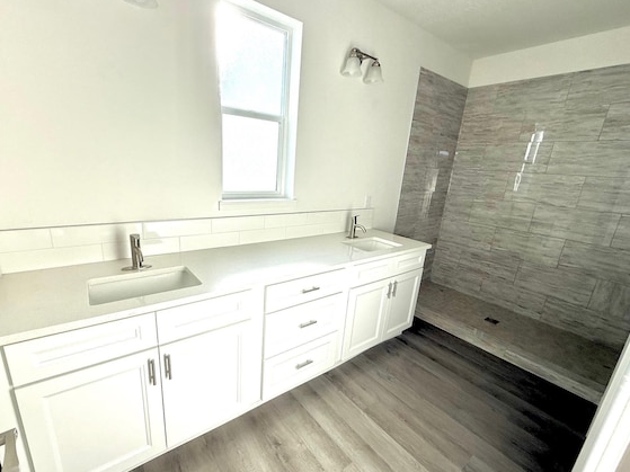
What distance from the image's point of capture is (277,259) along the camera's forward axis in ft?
5.51

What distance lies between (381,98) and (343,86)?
17.5 inches

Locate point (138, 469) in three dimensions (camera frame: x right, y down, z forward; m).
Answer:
(-0.85, 1.12, 1.26)

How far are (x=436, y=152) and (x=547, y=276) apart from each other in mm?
1601

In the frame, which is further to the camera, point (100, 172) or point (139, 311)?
point (100, 172)

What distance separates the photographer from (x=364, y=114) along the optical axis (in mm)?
2397

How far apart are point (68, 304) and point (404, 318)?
229 cm

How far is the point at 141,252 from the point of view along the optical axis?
1.39 metres

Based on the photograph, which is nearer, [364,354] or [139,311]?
[139,311]

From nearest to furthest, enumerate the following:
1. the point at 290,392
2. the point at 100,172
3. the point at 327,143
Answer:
1. the point at 100,172
2. the point at 290,392
3. the point at 327,143

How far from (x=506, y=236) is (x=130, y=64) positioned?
11.3 ft

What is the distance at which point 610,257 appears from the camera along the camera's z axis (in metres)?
2.53

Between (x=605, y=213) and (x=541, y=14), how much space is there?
165 cm

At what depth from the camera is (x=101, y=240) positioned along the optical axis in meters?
1.40

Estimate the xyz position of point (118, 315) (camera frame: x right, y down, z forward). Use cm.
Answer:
(-73, 30, 99)

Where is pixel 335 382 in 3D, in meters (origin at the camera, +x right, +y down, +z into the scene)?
(0.13, 1.02, 1.95)

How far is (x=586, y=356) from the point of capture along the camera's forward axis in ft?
7.82

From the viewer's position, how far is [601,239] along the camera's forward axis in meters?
2.56

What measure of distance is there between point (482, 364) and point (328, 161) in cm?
206

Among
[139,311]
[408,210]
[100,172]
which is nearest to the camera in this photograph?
[139,311]

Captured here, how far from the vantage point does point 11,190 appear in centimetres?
116

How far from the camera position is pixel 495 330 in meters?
2.63

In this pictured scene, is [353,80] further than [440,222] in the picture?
No
